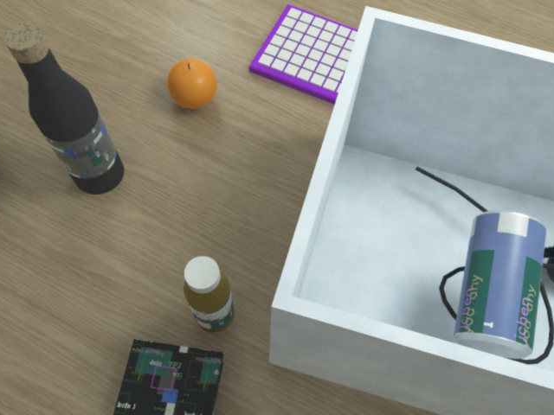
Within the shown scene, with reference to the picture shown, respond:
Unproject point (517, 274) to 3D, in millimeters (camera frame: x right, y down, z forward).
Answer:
(207, 58, 453)

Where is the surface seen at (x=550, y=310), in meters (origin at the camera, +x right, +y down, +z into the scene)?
(0.275, 0.104, 0.530)

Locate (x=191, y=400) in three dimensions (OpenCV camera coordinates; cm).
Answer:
(-8.2, 18.7, 52.4)

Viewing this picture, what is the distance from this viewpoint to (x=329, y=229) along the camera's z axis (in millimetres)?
636

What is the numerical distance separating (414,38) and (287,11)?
31.9cm

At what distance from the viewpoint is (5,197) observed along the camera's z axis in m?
0.649

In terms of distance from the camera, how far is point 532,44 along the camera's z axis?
776 millimetres

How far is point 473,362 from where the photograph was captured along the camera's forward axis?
0.358 metres

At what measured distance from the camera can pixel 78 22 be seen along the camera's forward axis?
2.531 ft

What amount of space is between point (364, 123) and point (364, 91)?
5.7 cm

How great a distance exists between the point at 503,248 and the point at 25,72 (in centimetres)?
44.6

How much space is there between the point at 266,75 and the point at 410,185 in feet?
0.803

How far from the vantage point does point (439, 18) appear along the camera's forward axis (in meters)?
0.794

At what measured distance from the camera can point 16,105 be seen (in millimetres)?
707

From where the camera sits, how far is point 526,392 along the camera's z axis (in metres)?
0.376

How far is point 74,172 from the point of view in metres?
0.608
